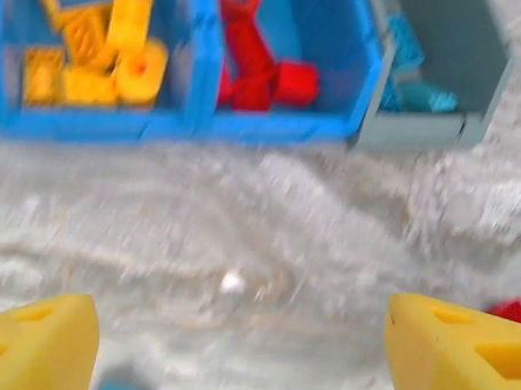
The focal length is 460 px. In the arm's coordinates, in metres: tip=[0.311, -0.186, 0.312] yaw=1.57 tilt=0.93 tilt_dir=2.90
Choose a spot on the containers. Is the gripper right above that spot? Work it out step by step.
Containers: pixel (90, 122)
Spot straight below the gripper: (124, 349)
Error right in the image: about -0.048 m
Error up in the image: about 0.160 m
Image right, in the arm's axes = (cos(yaw), sin(yaw)) = (cos(1.57), sin(1.57)) = (0.001, 1.000)
Image up, in the arm's axes = (-sin(yaw), cos(yaw)) = (-1.000, 0.001)
Move = error right * image right + error up * image up = -0.048 * (0.001, 1.000) + 0.160 * (-1.000, 0.001) = (-0.160, -0.048) m
Goal = tip + move = (0.311, -0.186) + (-0.160, -0.048) = (0.151, -0.234) m
Length of the move = sqrt((-0.160)^2 + (-0.048)^2) = 0.167 m
Lined up (within 0.02 m)? 0.167 >= 0.02, so no
